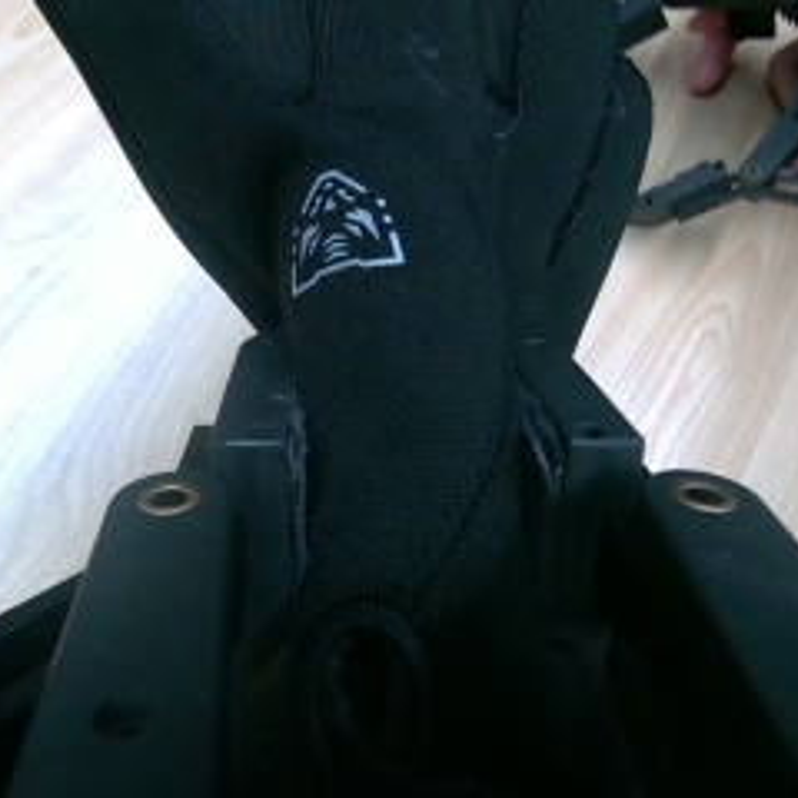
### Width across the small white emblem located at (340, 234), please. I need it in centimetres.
1.4 centimetres

